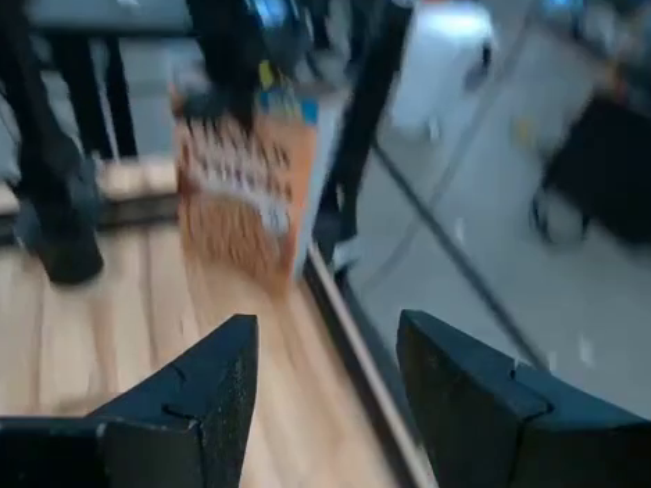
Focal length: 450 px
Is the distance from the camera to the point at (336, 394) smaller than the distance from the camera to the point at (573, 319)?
Yes.
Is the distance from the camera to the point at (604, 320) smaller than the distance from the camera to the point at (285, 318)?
No.
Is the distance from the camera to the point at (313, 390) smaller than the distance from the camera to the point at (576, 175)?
Yes.
